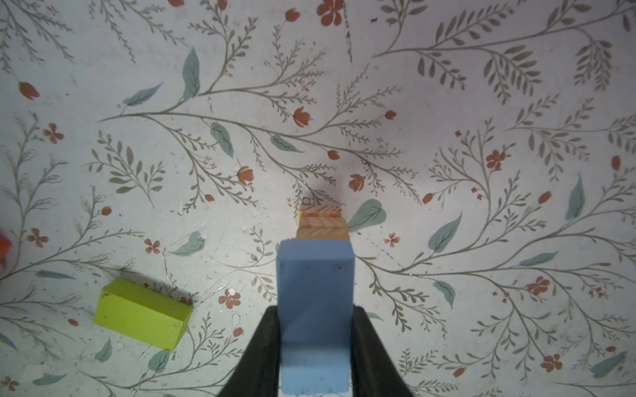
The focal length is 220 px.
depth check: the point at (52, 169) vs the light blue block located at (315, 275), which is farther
The point at (52, 169).
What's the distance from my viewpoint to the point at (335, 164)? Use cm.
15.3 centimeters.
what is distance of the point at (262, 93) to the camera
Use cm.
14.3 centimeters.
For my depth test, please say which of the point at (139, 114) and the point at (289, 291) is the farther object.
The point at (139, 114).
